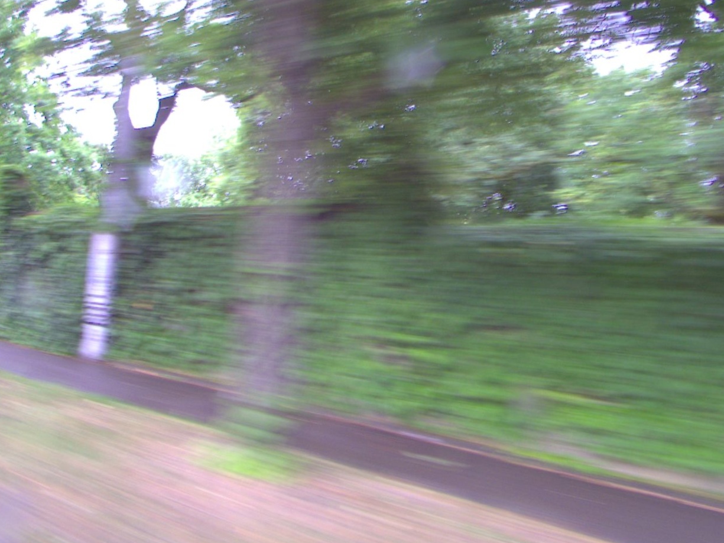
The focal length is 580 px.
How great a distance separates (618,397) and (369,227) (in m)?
3.46

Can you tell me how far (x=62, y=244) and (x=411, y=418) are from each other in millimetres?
7494

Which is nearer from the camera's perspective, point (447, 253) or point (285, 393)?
point (285, 393)

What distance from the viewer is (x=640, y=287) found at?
604 centimetres

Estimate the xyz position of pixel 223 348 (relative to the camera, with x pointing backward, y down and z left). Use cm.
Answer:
(-850, 110, 205)

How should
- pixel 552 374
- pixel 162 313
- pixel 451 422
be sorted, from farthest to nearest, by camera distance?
pixel 162 313 → pixel 451 422 → pixel 552 374

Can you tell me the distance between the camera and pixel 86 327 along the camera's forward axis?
373 inches

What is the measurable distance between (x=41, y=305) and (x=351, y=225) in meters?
6.50

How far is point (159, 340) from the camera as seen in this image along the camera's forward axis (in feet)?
29.8

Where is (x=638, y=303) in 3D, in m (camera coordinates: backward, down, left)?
(-6.02, 0.33, -2.80)

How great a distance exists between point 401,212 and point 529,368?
2416mm

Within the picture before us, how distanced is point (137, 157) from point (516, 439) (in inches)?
298

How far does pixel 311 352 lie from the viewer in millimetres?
7825

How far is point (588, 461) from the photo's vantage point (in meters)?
5.96

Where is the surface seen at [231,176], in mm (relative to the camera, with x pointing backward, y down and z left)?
(-25973, -4017, 5784)

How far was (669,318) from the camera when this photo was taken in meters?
5.89

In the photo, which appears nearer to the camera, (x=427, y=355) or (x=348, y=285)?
(x=427, y=355)

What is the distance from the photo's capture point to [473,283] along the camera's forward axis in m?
6.88

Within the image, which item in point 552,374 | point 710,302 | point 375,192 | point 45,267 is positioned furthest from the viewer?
point 45,267

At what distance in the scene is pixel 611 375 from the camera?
611cm

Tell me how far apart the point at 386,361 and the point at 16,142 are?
2901 centimetres

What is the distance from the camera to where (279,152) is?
14.2ft

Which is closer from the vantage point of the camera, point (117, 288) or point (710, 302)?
point (710, 302)
